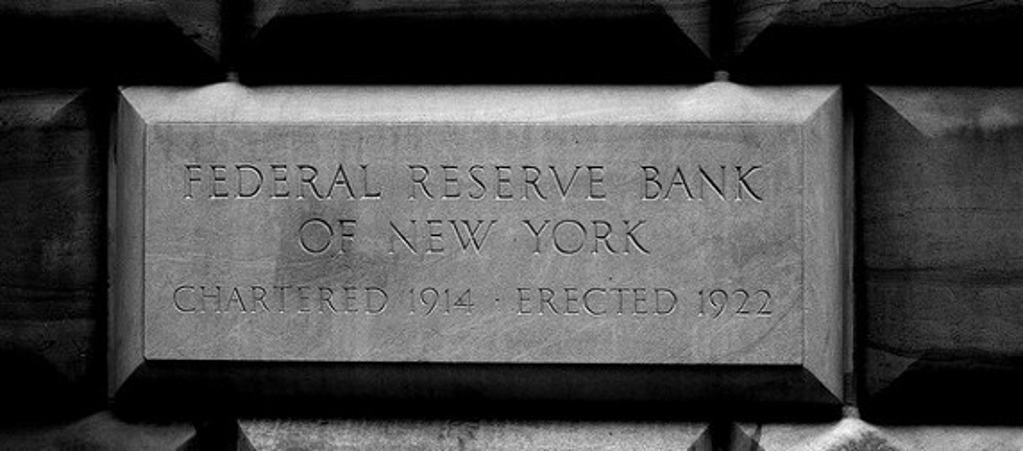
How long does the stone block at (487,238) measure from end to end, in metres? Round it. Tell me briefly.
Measured end to end, the stone block at (487,238) is approximately 1.5m.
From this vantage point, how far off is the stone block at (487,238), in metres? Round it. Tell me briefly.
From the viewpoint of this photo, the stone block at (487,238) is 2.7m away.
